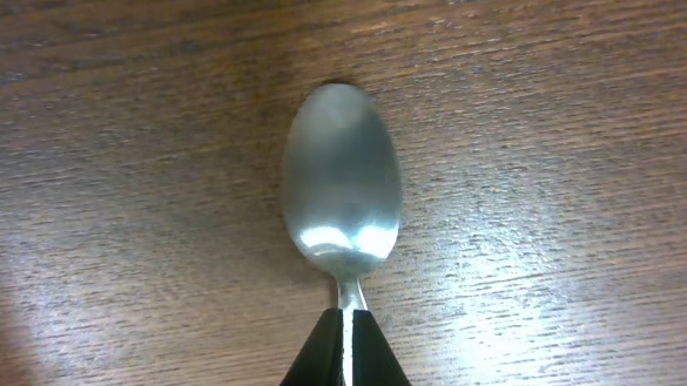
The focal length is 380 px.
Q1. What's the camera depth reading for pixel column 187, row 202?
A1. Pixel column 187, row 202 sits about 9.5 centimetres away.

Q2. What depth would a depth sensor at the camera report for pixel column 210, row 204?
A2. Maybe 9.5 centimetres.

Q3. Compute the depth of pixel column 642, row 288 in camera coordinates.
A3. 11.0 centimetres, roughly.

Q4. How far away from the viewer does pixel column 482, row 198 sit?
A4. Depth: 9.7 centimetres.

